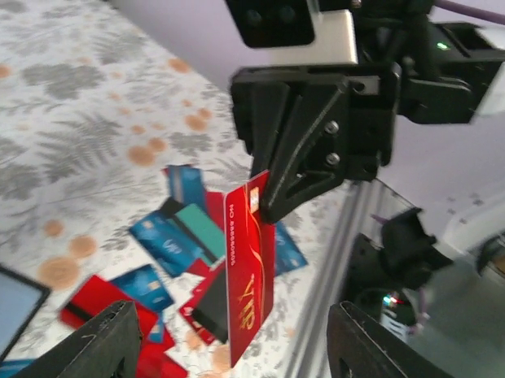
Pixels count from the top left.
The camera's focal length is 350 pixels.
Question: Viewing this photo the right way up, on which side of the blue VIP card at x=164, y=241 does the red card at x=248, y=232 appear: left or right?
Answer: Right.

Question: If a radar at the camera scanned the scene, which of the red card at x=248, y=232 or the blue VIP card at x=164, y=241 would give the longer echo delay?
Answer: The blue VIP card.

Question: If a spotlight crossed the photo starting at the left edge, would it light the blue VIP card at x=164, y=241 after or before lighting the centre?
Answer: Before.

